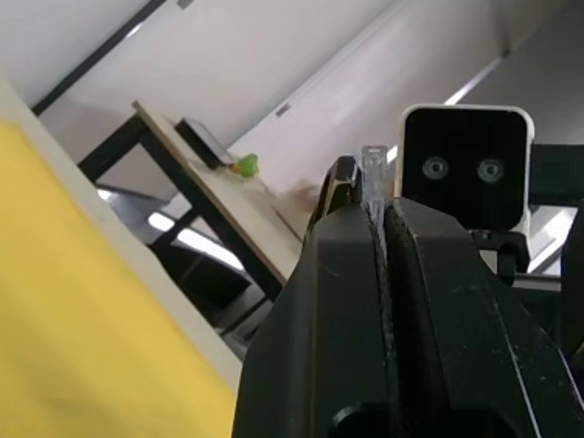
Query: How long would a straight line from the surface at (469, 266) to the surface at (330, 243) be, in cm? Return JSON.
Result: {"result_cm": 1.7}
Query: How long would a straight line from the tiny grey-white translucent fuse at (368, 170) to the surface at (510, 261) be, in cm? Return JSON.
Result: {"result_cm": 11.2}
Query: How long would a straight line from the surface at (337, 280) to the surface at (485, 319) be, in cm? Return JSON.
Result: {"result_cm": 1.7}
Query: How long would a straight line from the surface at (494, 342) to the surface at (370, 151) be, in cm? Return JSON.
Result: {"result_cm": 4.9}
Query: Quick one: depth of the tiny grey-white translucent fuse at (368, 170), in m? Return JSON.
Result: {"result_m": 0.105}
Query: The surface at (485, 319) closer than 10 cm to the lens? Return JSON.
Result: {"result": true}
